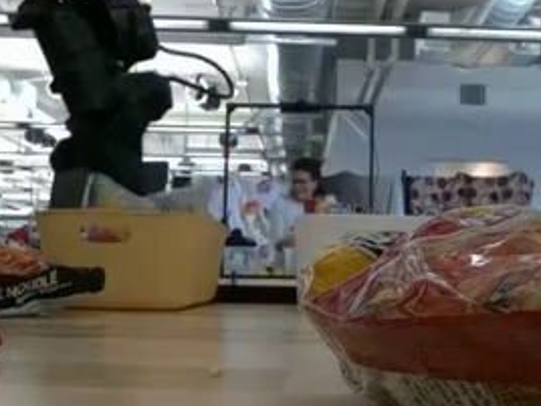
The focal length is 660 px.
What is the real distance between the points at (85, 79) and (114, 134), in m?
0.062
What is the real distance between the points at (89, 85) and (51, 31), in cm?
6.6
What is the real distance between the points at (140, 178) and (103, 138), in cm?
5.5
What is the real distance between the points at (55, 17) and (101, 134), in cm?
13.2
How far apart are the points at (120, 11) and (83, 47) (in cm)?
9.5
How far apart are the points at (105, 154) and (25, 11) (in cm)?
15.5
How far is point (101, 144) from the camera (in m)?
0.638
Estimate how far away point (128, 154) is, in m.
0.660
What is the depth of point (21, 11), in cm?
63.5
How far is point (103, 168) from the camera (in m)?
0.668
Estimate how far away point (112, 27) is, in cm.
69.8
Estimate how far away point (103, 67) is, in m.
0.665
